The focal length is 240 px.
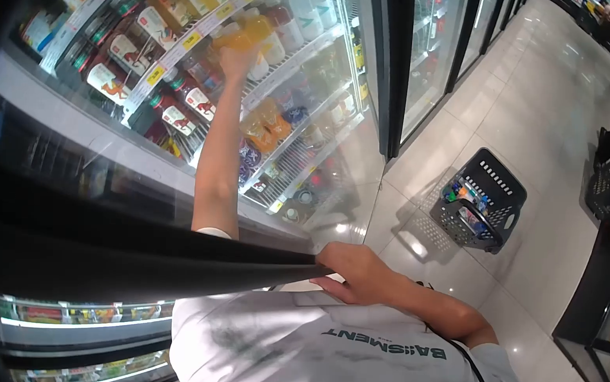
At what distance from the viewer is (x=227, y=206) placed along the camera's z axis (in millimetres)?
362

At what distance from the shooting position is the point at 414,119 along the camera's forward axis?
1.307 m

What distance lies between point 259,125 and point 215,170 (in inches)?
15.48

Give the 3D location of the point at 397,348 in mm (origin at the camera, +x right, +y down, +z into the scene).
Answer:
(111, 198, 238)

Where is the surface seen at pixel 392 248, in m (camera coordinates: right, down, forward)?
(0.580, 0.380, 1.493)

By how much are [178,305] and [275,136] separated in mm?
711

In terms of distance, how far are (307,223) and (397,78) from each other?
856 millimetres

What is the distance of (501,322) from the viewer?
106.0 cm

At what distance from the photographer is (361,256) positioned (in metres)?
0.322

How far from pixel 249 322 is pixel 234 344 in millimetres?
33

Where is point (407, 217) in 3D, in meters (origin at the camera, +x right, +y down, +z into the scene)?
(0.681, 0.174, 1.501)

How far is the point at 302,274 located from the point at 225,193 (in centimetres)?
17.7

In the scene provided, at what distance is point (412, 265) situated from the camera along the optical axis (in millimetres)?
1434

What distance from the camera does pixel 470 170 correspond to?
125.7 cm

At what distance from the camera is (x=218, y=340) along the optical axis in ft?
0.626

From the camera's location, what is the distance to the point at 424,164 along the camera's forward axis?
1.557 metres

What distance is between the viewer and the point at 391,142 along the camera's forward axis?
1087mm

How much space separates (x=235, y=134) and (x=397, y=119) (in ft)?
2.396
